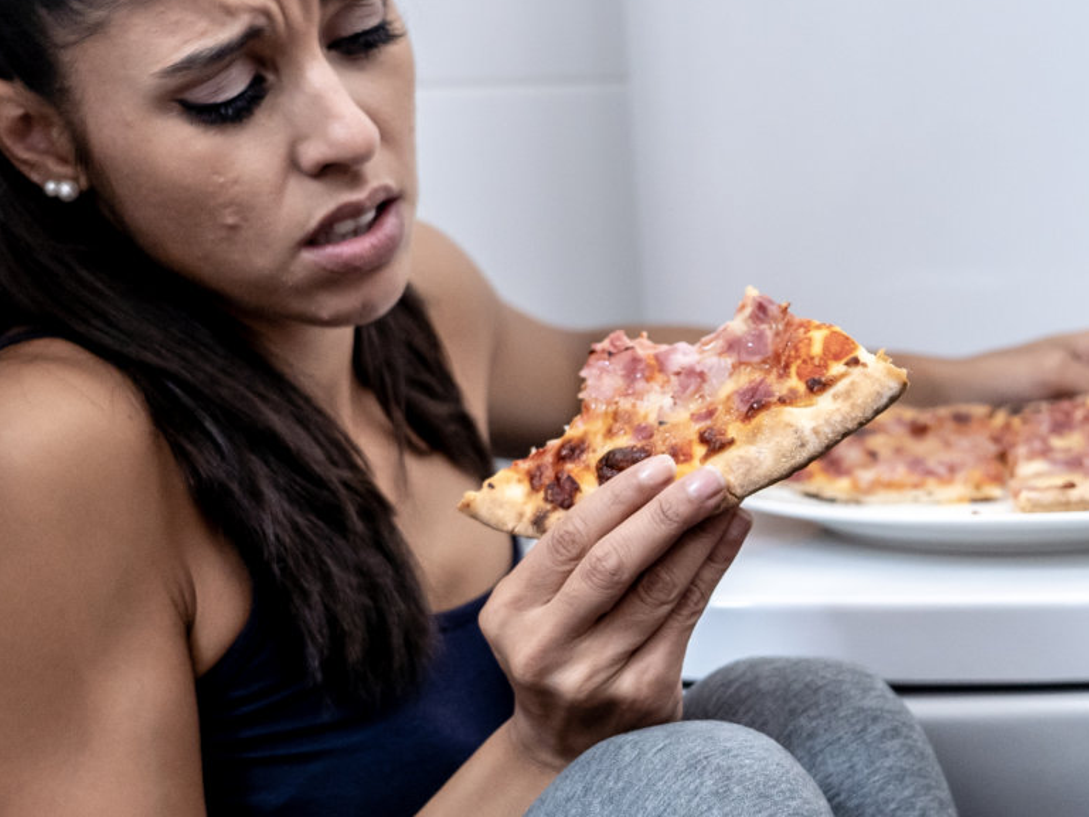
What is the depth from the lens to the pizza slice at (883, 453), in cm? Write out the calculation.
Edge pixels: (781, 483), (1007, 481)
True span across the line of sight ≈ 13.9 cm
Apparent span = √((1007 − 781)² + (483 − 481)²) = 226 px
Focal length ≈ 2110 px
Depth = focal length × true span ÷ apparent span = 2110 × 13.9 ÷ 226 = 129.8 cm
